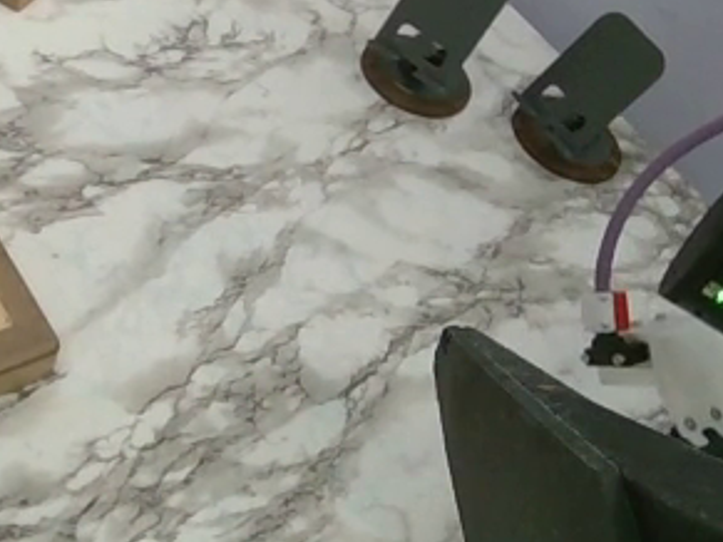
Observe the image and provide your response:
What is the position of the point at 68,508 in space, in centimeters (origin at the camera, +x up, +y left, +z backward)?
(-11.9, 14.7, -47.7)

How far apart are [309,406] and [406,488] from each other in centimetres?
7.0

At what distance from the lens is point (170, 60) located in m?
0.709

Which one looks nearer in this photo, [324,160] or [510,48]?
[324,160]

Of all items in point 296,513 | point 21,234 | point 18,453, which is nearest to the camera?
point 18,453

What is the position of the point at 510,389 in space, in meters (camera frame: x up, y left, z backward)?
(-0.014, -0.017, -0.119)

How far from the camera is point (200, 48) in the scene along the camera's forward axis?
2.392ft

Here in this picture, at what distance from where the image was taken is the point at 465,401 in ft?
0.453

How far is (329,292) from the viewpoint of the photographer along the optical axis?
62.8 centimetres

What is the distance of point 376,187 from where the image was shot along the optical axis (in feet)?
2.311

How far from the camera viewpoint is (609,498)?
0.297 ft

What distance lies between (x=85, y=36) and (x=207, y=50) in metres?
0.093

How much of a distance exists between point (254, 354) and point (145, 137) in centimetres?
17.9

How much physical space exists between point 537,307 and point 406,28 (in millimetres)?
239

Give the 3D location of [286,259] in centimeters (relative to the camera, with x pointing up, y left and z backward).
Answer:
(0.7, 4.9, -63.1)

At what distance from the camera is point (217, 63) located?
2.381 feet

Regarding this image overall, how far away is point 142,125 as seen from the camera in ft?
2.158

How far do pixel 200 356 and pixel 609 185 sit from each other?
0.397 metres

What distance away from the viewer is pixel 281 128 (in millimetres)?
708

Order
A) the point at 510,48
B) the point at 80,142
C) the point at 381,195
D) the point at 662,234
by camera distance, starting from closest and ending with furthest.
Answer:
the point at 80,142, the point at 381,195, the point at 662,234, the point at 510,48

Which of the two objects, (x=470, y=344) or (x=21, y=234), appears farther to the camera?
(x=21, y=234)

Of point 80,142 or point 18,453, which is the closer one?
point 18,453

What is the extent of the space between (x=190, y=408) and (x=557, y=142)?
1.279 ft
